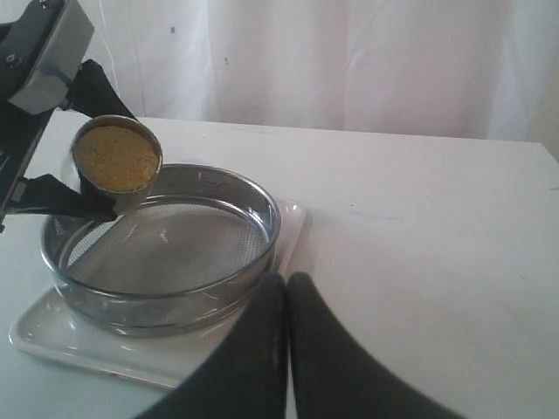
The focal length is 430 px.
Query: What depth does the camera see the flat white plastic tray at x=52, y=336 at?
1) 0.33 m 2) 1.06 m 3) 0.19 m 4) 0.60 m
Result: 1) 0.33 m
Query: Find the left/right offset of the flat white plastic tray at x=52, y=336 relative to the tips of the gripper.
1) 0.17 m to the left 2) 0.17 m to the right
Result: 1) 0.17 m to the left
Query: Am I supposed to move up or down in my camera frame to point at the flat white plastic tray at x=52, y=336?
1) up 2) down
Result: 2) down
